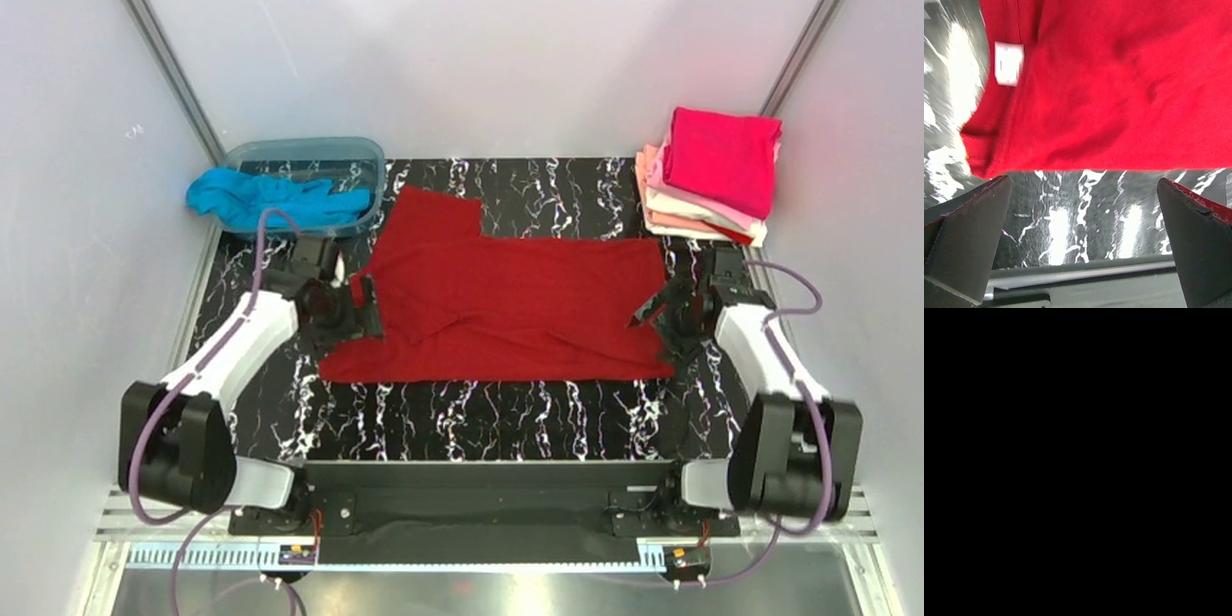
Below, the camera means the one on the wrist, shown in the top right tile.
approx. length of the small white neck tag at 1008,63:
32 mm.
width across the small white neck tag at 1008,63:
22 mm.
camera range to the small white neck tag at 1008,63:
203 mm.
